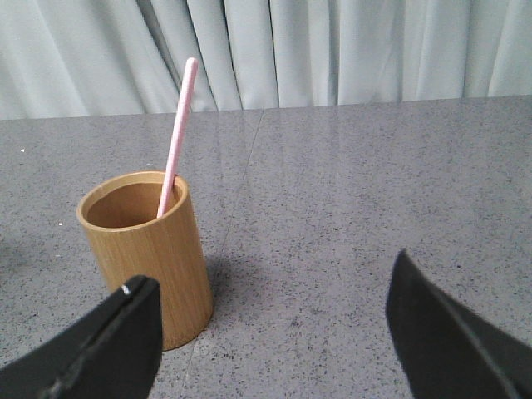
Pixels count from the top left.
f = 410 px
Relative to the pale pink chopstick located at 191,68, which way, right or left in the camera view, is the gripper's sideways misalignment?
=> Right
With respect to the pale pink chopstick located at 191,68, does a rightward slide of the gripper in the camera image move it toward it or away from it?
=> Away from it
